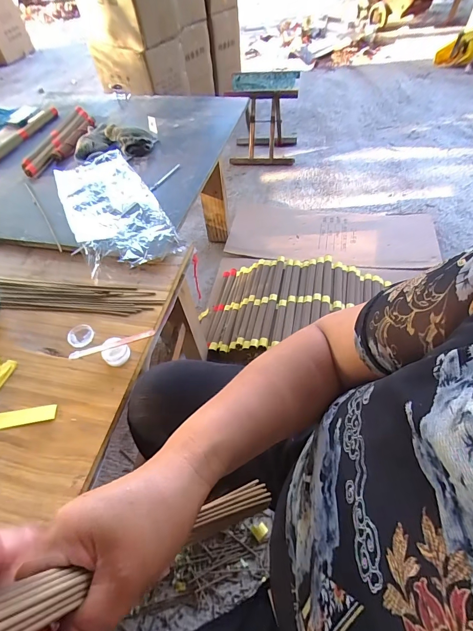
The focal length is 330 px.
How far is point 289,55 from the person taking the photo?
2303mm

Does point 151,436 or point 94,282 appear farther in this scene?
point 94,282

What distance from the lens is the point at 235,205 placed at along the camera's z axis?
4.538ft

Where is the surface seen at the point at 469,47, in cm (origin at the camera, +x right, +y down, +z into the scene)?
(134.6, -154.7, 193.2)

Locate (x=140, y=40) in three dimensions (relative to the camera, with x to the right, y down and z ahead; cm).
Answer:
(-46.8, -133.5, 162.4)

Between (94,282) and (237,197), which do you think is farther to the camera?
(237,197)

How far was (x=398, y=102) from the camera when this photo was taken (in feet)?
5.76

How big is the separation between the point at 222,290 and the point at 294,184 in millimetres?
658

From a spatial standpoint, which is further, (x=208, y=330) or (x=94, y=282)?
(x=208, y=330)

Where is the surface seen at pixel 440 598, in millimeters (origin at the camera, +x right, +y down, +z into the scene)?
(88, 122, 144)

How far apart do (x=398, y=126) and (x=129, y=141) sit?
1.40 m

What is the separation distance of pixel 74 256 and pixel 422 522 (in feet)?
2.12

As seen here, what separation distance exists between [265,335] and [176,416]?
0.45m

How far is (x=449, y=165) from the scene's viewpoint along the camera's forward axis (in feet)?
4.67

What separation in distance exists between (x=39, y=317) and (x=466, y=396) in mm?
588

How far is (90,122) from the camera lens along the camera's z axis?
949 mm

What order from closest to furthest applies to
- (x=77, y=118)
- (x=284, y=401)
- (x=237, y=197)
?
(x=284, y=401) < (x=77, y=118) < (x=237, y=197)

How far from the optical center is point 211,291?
1.14m

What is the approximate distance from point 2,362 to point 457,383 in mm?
572

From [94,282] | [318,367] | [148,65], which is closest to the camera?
[318,367]

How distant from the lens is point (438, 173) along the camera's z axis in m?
1.38

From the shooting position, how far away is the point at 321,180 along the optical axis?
56.61 inches

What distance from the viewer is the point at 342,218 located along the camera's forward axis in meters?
1.25
